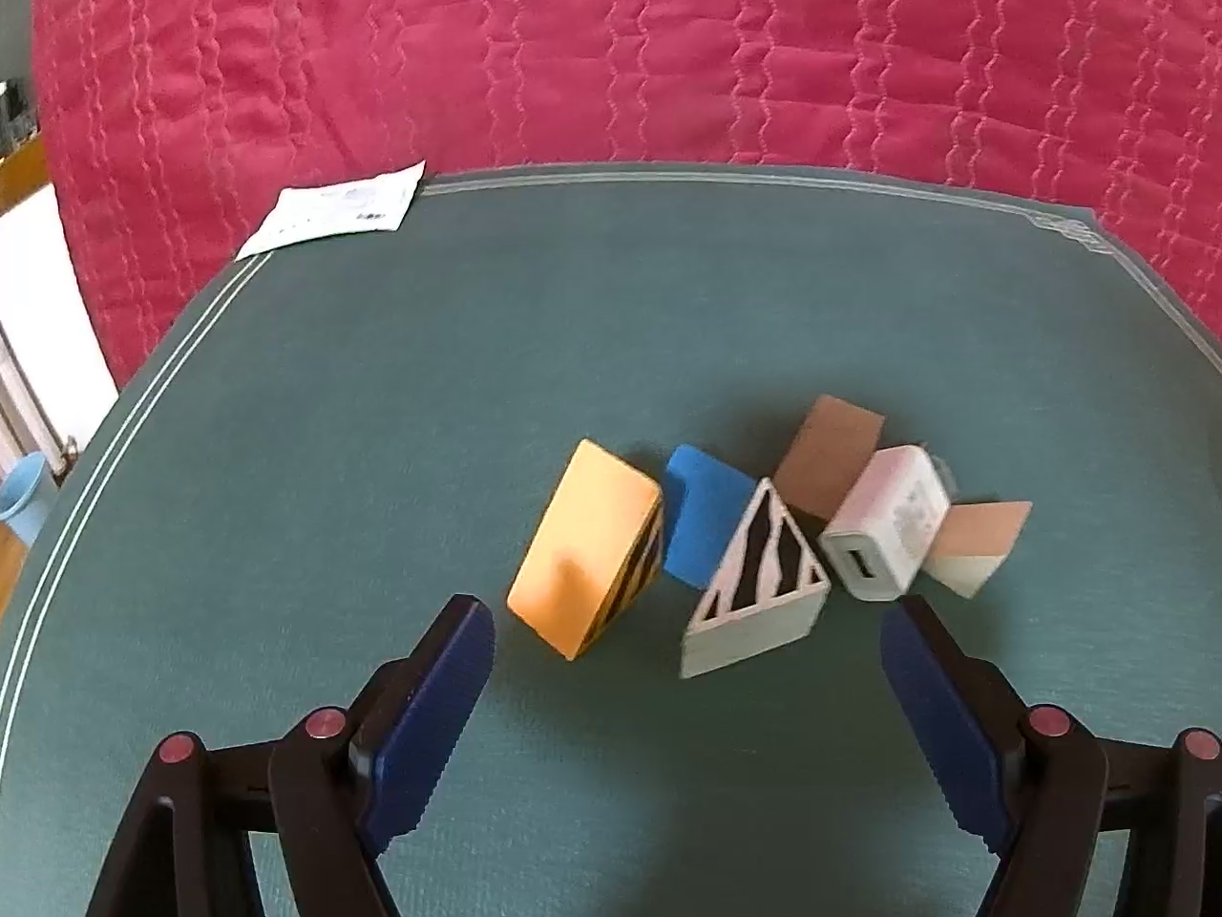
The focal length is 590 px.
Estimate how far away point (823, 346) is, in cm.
27.5
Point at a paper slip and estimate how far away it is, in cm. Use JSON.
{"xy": [335, 220], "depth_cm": 36.0}
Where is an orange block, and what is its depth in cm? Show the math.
Position in the image: (583, 544)
Edge pixels: (537, 528), (648, 584)
Span in the image = √((648 − 537)² + (584 − 528)²) = 124 px
True span ≈ 3.7 cm
Distance = focal length × true span ÷ span in the image = 590 × 3.7 ÷ 124 = 17.6 cm
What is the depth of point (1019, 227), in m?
0.415
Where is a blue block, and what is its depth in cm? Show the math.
Position in the image: (707, 516)
Edge pixels: (664, 570), (719, 459)
Span in the image = √((719 − 664)² + (570 − 459)²) = 124 px
True span ≈ 3.9 cm
Distance = focal length × true span ÷ span in the image = 590 × 3.9 ÷ 124 = 18.6 cm
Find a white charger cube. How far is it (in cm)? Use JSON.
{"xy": [889, 525], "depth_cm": 16.5}
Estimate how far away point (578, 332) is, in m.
0.274
